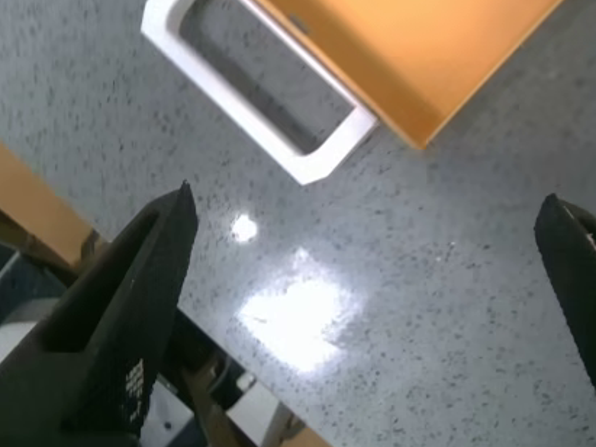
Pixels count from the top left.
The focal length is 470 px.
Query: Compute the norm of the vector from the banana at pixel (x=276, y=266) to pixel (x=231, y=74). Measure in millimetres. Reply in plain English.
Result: This image doesn't seem to have a banana in it.
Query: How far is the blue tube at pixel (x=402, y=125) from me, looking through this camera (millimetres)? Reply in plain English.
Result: I can't answer that: there isn't a blue tube in the photo.
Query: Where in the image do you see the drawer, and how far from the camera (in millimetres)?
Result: (x=434, y=37), 276 millimeters
